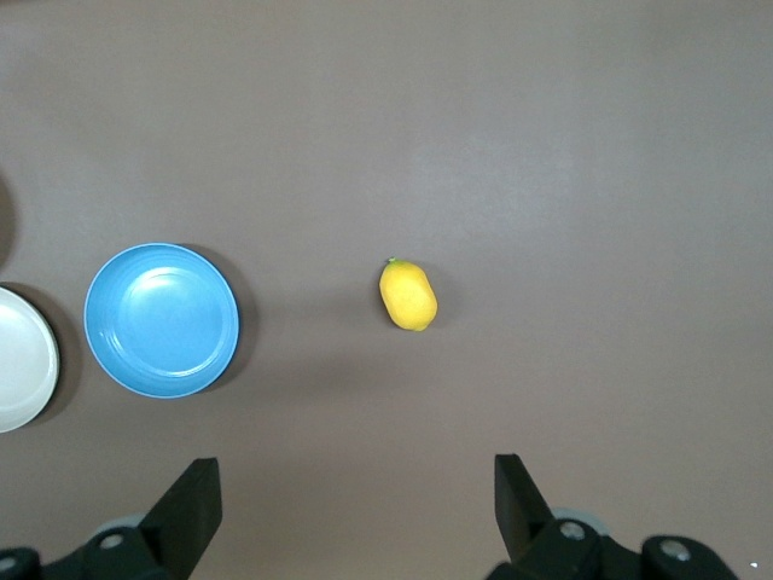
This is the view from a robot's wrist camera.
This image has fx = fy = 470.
Tell me if the lemon would slide into a 0.04 m opening without touching the sides.

Nope.

Length of the lemon (longest side)? I need it in m. Just the number.

0.093

Before I pick it up, is the blue plate wider than 0.44 m?

Nope.

